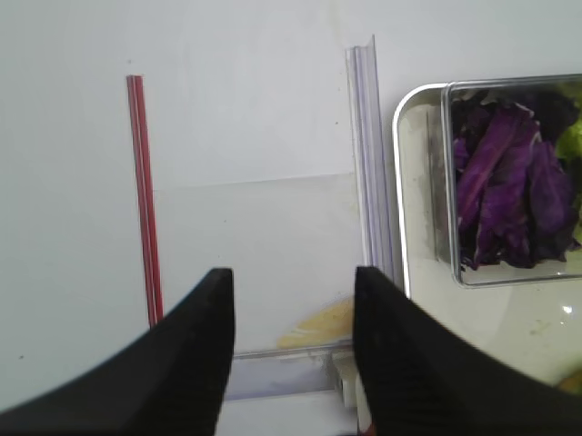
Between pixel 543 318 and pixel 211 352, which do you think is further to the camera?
pixel 543 318

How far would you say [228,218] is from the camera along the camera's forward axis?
0.333m

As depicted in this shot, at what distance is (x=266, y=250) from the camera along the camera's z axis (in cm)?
33.5

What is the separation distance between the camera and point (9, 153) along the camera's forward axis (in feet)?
1.065

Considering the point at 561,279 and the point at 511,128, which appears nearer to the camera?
the point at 511,128

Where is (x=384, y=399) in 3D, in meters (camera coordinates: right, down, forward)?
(0.019, 0.041, 0.092)

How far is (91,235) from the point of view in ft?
1.079

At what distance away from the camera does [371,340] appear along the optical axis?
10.1cm

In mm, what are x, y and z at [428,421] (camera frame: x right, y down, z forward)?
(19, 32, 63)

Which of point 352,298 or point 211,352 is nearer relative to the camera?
point 211,352

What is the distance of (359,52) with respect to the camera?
1.093 feet

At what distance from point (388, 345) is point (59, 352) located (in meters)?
0.321

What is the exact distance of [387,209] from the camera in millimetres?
336

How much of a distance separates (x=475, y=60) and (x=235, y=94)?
18.2 cm

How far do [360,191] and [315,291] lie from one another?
0.273 feet

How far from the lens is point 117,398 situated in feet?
0.201

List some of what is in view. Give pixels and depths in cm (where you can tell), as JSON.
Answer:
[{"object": "clear rail", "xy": [368, 163]}, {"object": "red strip", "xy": [143, 195], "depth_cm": 33.0}]

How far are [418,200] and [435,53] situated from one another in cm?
11.1
